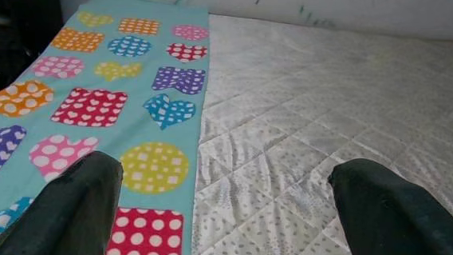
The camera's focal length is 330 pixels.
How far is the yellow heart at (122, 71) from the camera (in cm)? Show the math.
Real size ≈ 11.9 cm
Endpoints: (95, 71), (140, 71)
Apparent size = 140 − 95 = 45 px
Depth = focal length × real size / apparent size = 330 × 11.9 / 45 = 87.3 cm
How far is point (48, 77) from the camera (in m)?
0.808
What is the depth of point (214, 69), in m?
0.963
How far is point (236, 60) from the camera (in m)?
1.031
